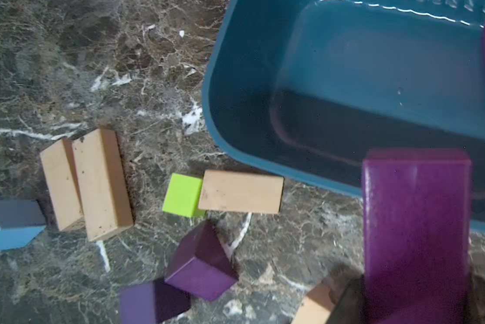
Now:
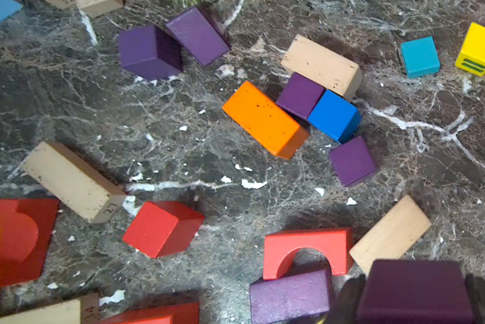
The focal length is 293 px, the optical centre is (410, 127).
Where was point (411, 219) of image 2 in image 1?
out of view
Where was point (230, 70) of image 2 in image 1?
[238, 308]
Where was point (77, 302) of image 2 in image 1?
out of view
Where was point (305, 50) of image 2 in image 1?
[313, 320]
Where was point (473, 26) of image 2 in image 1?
out of view
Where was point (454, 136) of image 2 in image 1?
out of view
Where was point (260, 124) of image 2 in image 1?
out of view
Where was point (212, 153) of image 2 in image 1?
out of view
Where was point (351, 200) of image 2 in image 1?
out of view
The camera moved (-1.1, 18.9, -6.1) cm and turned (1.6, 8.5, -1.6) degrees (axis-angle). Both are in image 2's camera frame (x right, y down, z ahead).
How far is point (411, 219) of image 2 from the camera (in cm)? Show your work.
Match in image 1: out of view, so can't triangulate
Depth ≈ 22.5 cm
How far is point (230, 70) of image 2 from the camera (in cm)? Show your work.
Match in image 1: (238, 308)
Lens distortion: small, but non-square pixels can throw off triangulation
Depth ≈ 27.3 cm
